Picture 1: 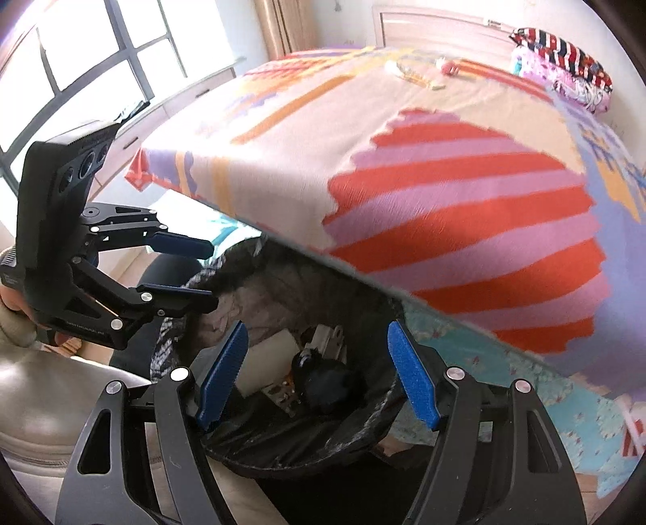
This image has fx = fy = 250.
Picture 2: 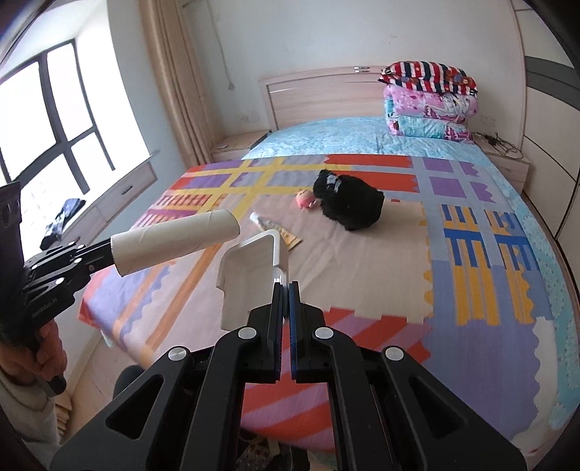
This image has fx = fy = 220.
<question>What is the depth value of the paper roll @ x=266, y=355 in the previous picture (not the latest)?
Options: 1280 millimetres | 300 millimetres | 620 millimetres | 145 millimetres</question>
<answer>300 millimetres</answer>
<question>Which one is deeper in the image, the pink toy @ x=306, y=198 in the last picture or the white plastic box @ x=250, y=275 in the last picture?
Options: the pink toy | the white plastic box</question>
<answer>the pink toy</answer>
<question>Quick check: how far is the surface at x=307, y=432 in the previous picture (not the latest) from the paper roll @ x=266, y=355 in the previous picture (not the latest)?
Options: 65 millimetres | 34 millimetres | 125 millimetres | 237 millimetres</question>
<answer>125 millimetres</answer>
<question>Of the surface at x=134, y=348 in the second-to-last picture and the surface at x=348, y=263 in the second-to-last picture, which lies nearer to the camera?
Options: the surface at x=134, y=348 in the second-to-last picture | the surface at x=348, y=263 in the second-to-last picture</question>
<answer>the surface at x=348, y=263 in the second-to-last picture</answer>
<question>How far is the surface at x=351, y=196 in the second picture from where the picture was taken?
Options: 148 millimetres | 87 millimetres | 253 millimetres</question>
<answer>253 millimetres</answer>
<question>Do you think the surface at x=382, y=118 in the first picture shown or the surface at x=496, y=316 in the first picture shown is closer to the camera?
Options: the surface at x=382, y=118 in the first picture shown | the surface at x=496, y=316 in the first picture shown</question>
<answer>the surface at x=496, y=316 in the first picture shown</answer>
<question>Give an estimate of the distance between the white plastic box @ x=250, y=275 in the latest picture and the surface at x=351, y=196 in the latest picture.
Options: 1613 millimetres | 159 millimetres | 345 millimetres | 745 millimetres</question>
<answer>159 millimetres</answer>
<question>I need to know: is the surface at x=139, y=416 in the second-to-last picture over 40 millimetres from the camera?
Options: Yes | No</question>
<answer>Yes</answer>
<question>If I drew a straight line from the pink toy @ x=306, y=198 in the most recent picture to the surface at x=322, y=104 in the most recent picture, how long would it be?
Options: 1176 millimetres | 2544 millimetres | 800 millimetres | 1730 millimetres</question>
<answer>1730 millimetres</answer>
